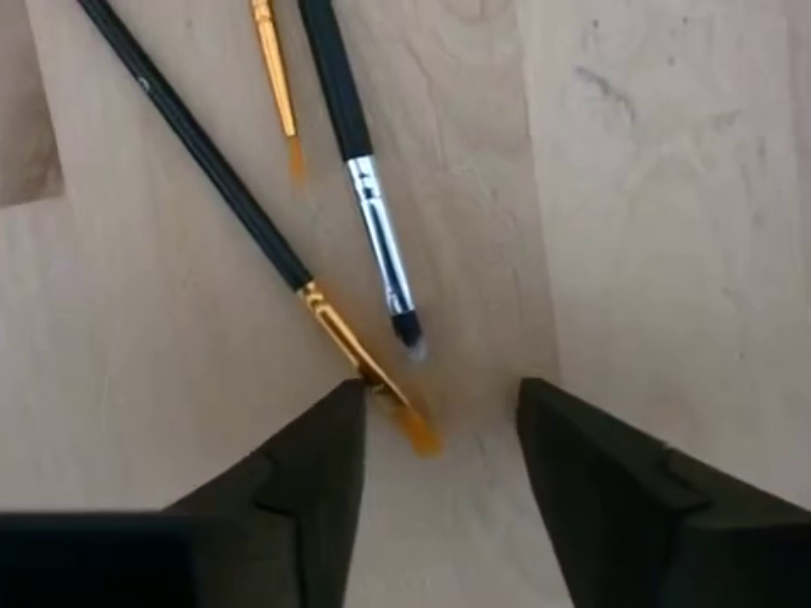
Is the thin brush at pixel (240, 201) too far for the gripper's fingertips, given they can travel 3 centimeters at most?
yes

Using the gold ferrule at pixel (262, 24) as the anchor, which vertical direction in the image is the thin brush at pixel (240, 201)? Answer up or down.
down

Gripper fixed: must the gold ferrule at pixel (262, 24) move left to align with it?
no

